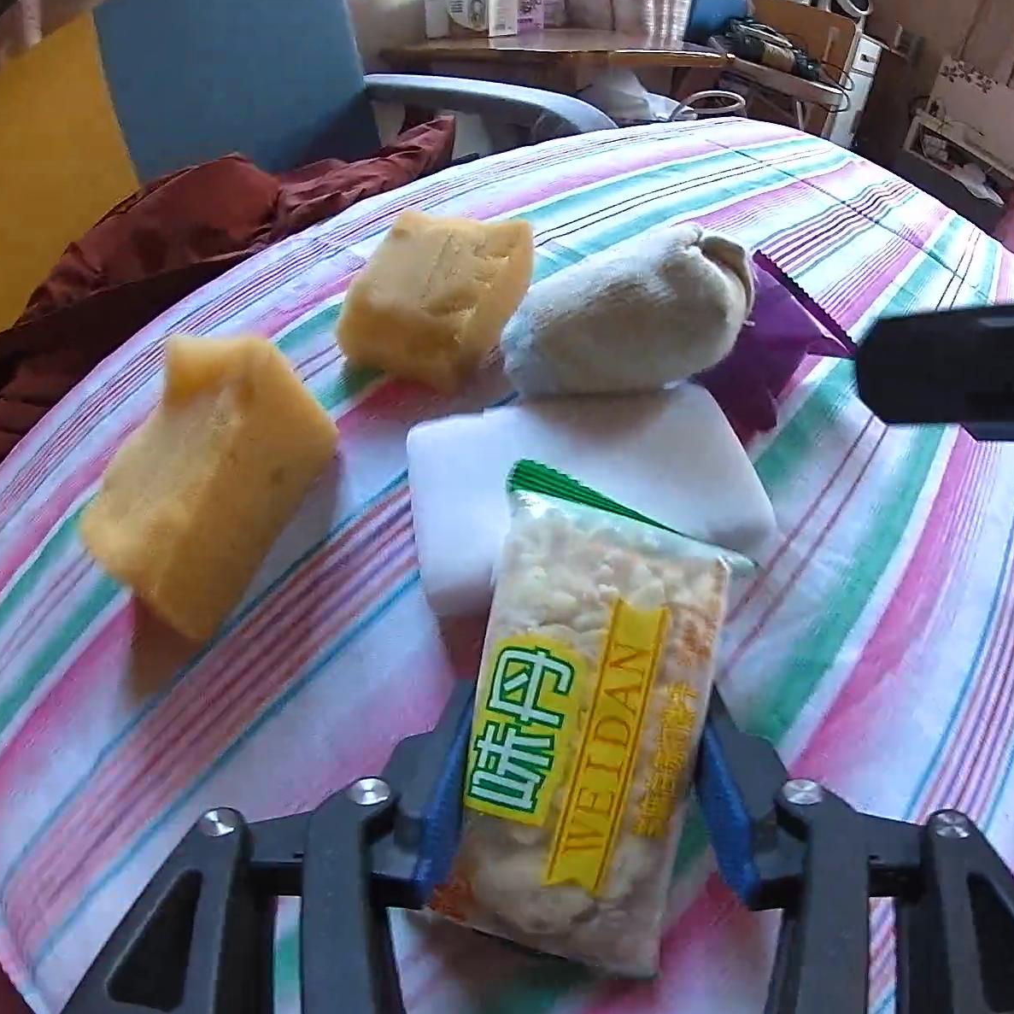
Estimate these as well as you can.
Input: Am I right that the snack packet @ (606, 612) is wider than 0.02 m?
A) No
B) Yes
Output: B
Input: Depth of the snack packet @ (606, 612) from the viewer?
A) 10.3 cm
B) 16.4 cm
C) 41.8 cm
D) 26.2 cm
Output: A
